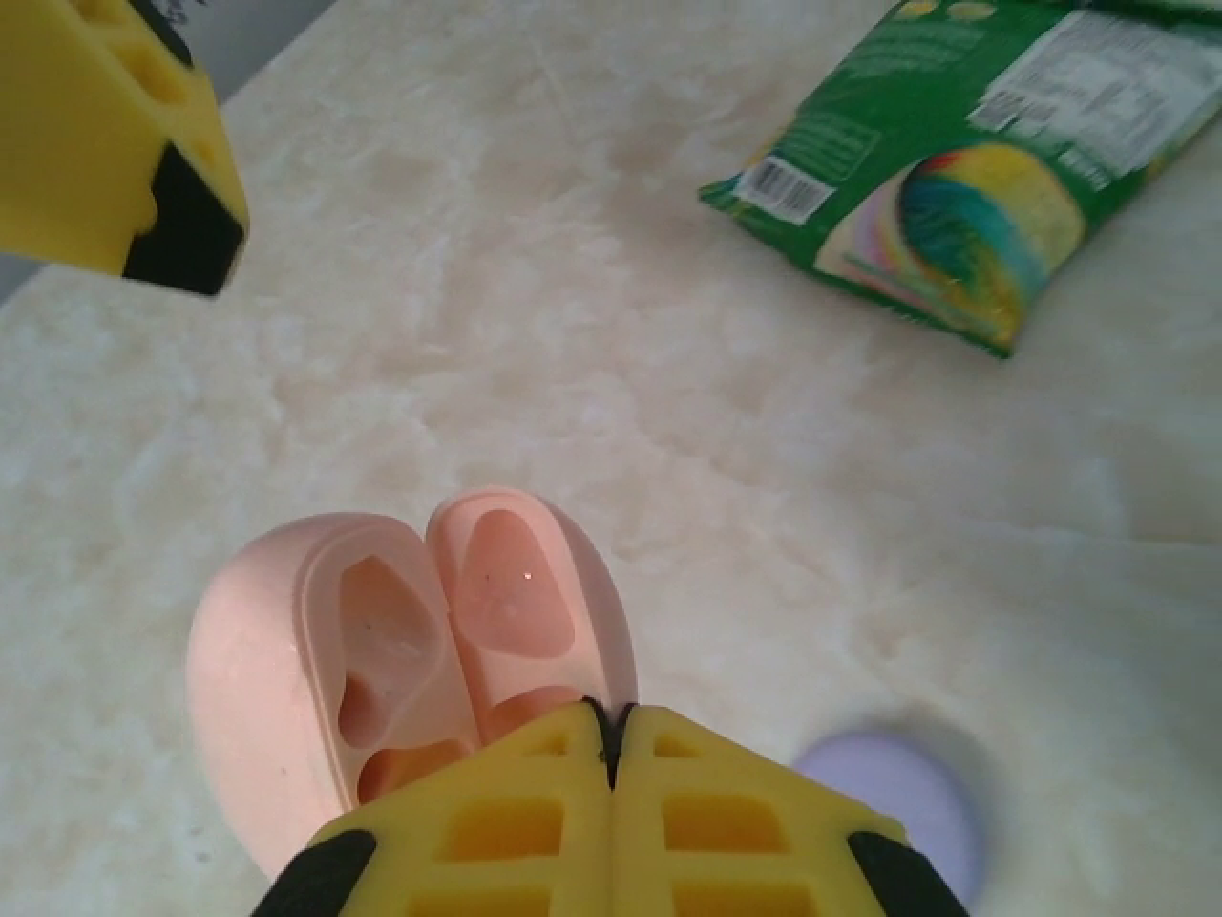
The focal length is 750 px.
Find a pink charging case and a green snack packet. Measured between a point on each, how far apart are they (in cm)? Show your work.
Pink charging case: pixel (367, 650), depth ≈ 8.3 cm
Green snack packet: pixel (982, 132), depth ≈ 25.1 cm
Gap in the image plane ≈ 20.2 cm
Depth gap = 25.1 - 8.3 = 16.8 cm
Distance = √(gap in the image plane² + depth gap²) = √(20.2² + 16.8²) = 26.3 cm
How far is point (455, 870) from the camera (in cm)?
5.8
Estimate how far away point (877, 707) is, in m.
0.207
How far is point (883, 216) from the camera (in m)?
0.254
